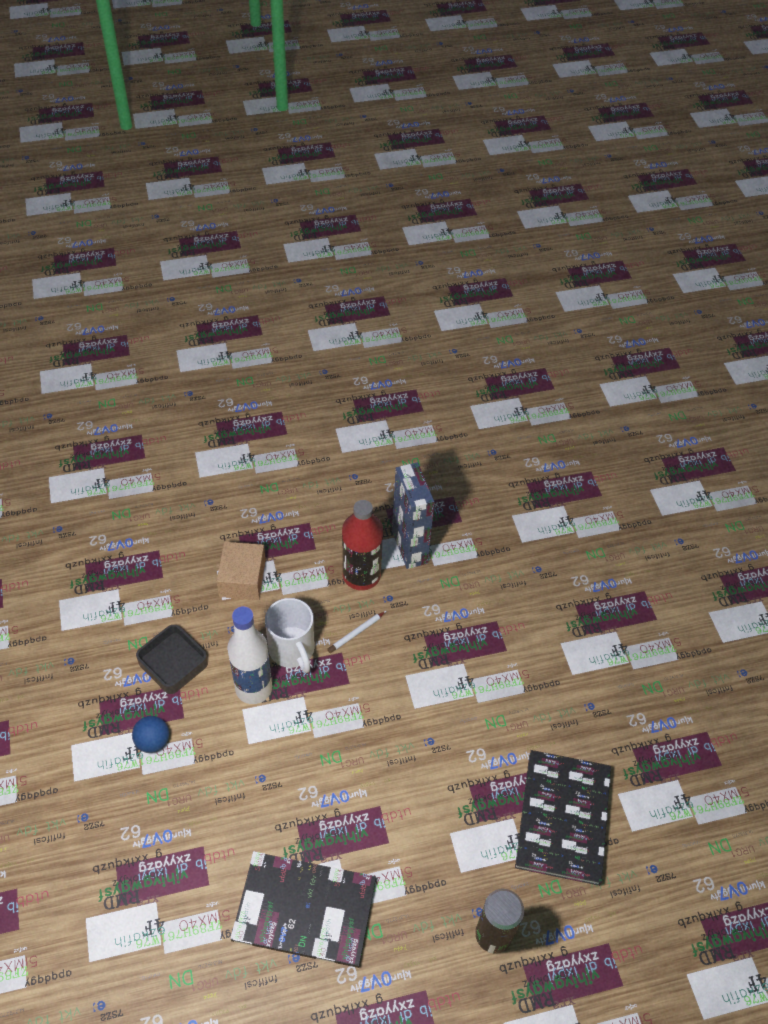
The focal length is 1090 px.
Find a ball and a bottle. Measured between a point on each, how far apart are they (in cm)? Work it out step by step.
Ball: at (150, 734), depth ≈ 165.3 cm
Bottle: at (249, 659), depth ≈ 162.8 cm
Difference across the image ≈ 19.3 cm
Depth difference = 165.3 - 162.8 = 2.5 cm
Distance = √(difference across the image² + depth difference²) = √(19.3² + 2.5²) = 19.5 cm
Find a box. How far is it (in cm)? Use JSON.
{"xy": [412, 515], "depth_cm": 177.1}
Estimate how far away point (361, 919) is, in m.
1.54
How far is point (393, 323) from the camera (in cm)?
225.2
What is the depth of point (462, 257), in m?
2.38
